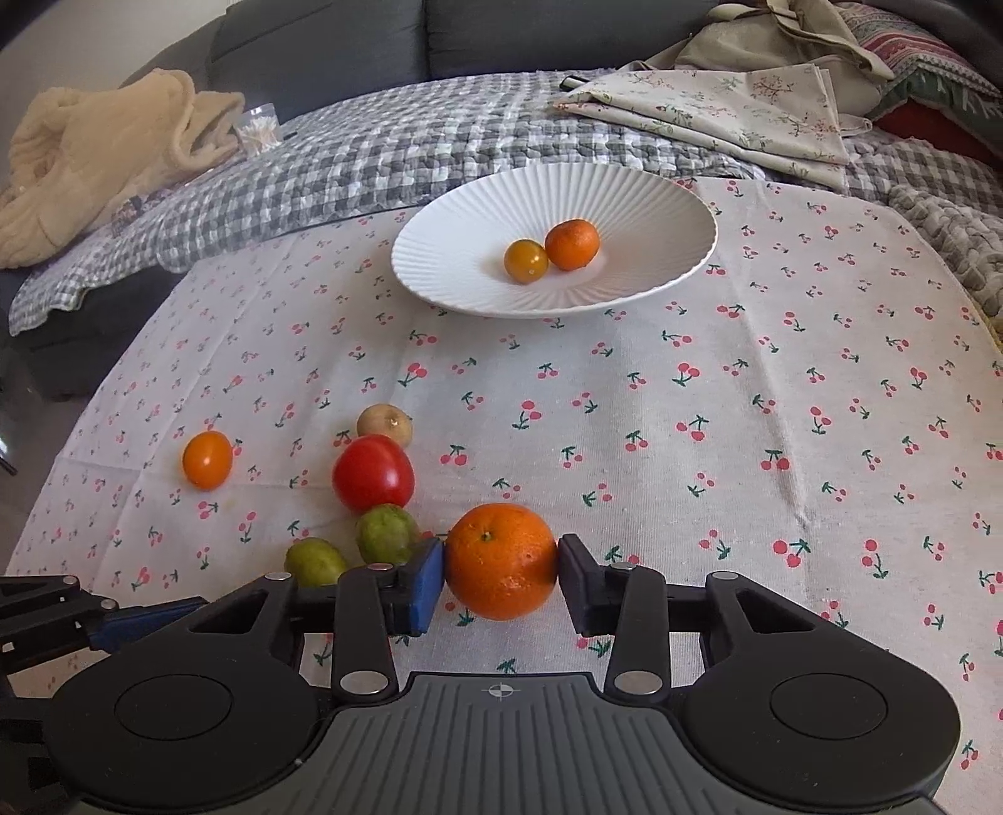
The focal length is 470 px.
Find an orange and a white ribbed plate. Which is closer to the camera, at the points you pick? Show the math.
Orange: at (499, 550), depth ~ 12.8 cm
White ribbed plate: at (656, 230), depth ~ 28.8 cm
Compare the depths: 12.8 < 28.8
Closer to the camera: orange
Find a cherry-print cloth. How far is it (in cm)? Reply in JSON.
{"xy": [792, 417], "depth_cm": 20.4}
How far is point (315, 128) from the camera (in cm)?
59.6
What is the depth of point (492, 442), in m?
0.229
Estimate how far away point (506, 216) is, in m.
0.336
